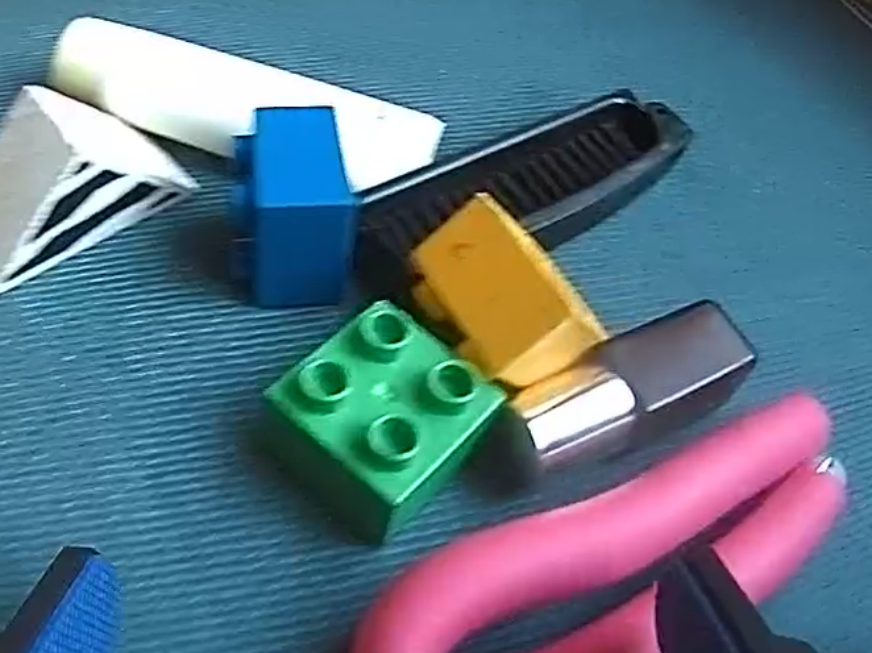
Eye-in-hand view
How wide must the gripper open to fit around the green brick at column 374, row 415? Measure in millimeters.
=> 36 mm
distance camera the bent pink foam curler
Measure in millimeters.
=> 121 mm
How far would I have to move to get from the bent pink foam curler at column 491, row 574 to the green brick at column 374, row 415 in a straight line? Measure in millimeters.
=> 35 mm
